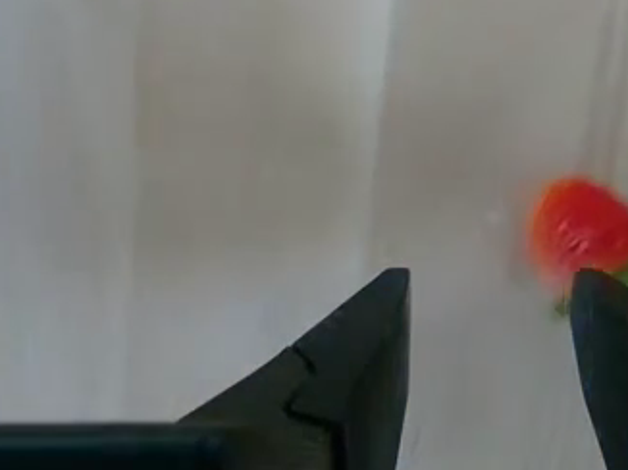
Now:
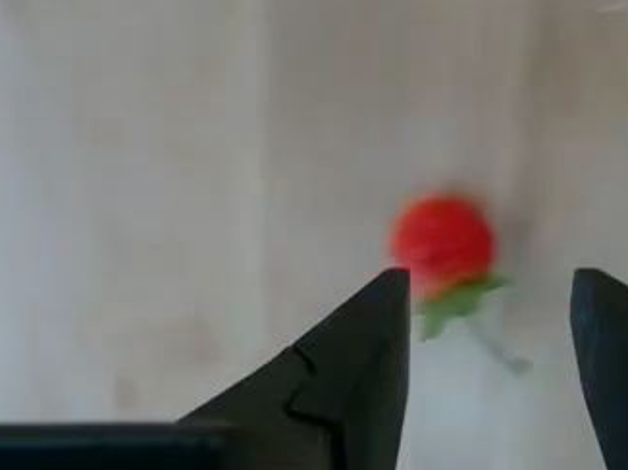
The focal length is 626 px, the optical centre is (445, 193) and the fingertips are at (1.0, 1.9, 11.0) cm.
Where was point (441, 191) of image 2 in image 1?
[576, 173]
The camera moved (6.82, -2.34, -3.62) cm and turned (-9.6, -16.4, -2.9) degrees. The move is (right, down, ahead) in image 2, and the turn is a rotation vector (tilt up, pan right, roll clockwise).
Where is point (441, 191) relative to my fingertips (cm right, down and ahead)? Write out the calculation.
Same point in image 1: (576, 173)
Lens distortion: small
Without the rotation = (576, 173) rotated by (9.6, 16.4, 2.9) degrees = (790, 70)
Shift in x = 790 − 441 = 349 px
Pixels from centre = 790 − 445 = 345 px
Depth = (focal length × move right − pixels from centre × move ahead) ÷ shift = (626 × 6.82 − 345 × (-3.62)) ÷ 349 = (4269.32 − (-1248.9)) ÷ 349 = 5518.22 ÷ 349 = 15.8 cm
Right of the camera = (x − centre x) × depth ÷ focal length = (441 − 445) × 15.8 ÷ 626 = -0.1 cm
Down from the camera = (y − centre y) × depth ÷ focal length = (191 − 193) × 15.8 ÷ 626 = -0.1 cm
Offset = (right, down, depth) − fingertips = (-0.1, -0.1, 15.8) − (1.0, 1.9, 11.0) = (-1.1, -2.0, 4.8) cm
Between the fingers? no
